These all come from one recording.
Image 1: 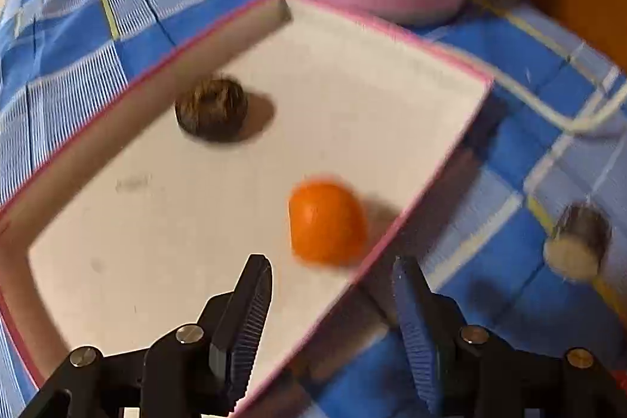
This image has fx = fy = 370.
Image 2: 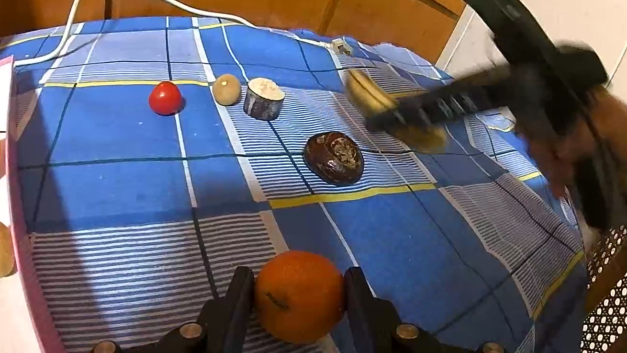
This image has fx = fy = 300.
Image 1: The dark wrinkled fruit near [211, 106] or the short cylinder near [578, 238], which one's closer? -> The short cylinder.
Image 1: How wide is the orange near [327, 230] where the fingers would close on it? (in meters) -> 0.036 m.
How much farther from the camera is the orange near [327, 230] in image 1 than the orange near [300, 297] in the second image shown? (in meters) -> 0.056 m.
